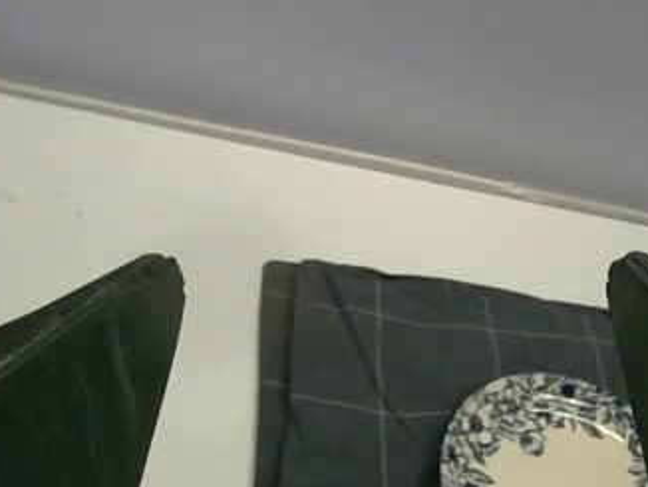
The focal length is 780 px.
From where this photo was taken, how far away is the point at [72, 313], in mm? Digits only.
117

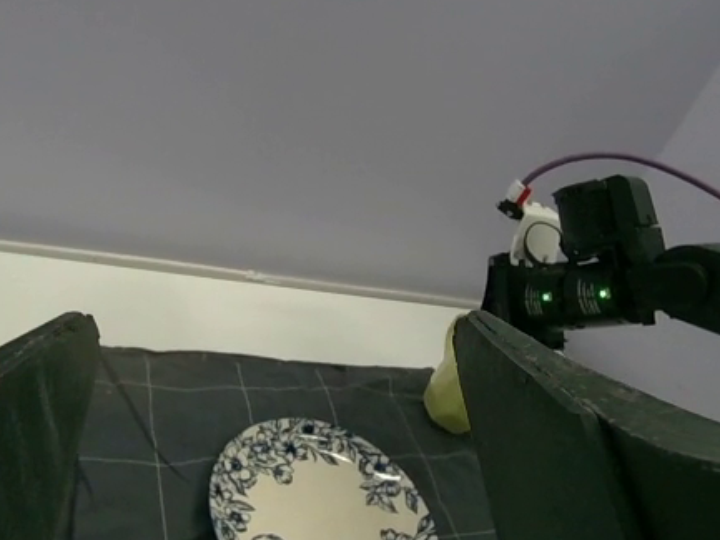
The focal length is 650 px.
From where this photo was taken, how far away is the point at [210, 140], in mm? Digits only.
736

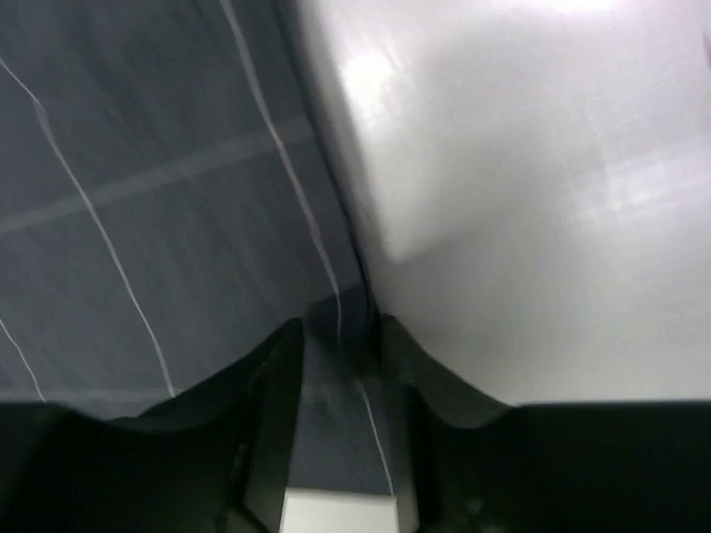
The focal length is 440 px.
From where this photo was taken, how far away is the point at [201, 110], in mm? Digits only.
135

